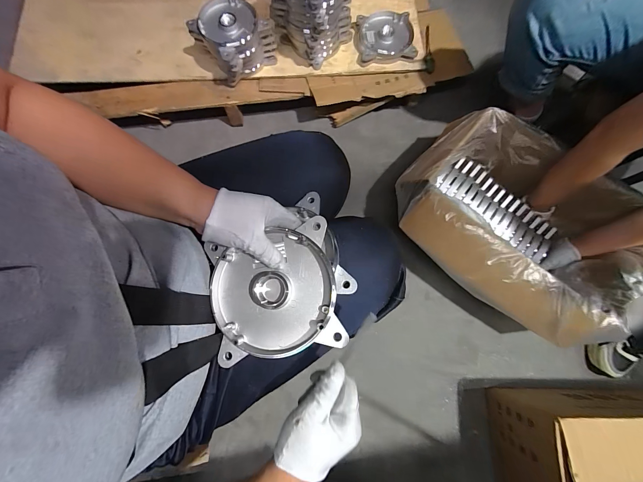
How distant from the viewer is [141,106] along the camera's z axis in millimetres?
707

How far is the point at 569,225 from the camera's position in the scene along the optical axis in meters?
0.69

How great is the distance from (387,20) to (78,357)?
913mm

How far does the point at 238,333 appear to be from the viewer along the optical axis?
0.32 meters

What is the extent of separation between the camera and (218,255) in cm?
32.7

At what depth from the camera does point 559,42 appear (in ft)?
1.62

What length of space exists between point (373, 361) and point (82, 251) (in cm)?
63.1

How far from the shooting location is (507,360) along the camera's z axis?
2.217ft

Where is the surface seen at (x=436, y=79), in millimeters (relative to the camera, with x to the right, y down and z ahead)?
(307, -429, 743)

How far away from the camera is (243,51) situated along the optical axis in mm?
644

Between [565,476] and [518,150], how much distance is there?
2.020 feet

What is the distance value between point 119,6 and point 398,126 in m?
0.83

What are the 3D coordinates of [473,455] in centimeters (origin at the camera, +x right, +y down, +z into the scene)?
(34.3, 48.3, 62.8)

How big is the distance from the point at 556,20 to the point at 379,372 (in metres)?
0.76

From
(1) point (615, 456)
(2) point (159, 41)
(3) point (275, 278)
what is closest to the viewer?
(3) point (275, 278)

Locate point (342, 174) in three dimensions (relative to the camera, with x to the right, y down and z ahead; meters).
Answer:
(0.031, -0.100, 0.419)

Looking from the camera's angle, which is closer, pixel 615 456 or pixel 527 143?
pixel 615 456

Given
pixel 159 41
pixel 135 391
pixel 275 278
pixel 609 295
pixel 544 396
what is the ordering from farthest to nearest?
pixel 159 41 > pixel 544 396 > pixel 609 295 > pixel 275 278 > pixel 135 391

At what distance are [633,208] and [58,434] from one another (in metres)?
0.89

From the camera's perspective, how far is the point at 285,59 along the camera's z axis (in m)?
0.75

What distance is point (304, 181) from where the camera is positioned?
0.43 meters

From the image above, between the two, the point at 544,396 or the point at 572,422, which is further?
the point at 544,396

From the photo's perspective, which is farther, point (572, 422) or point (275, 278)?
point (572, 422)
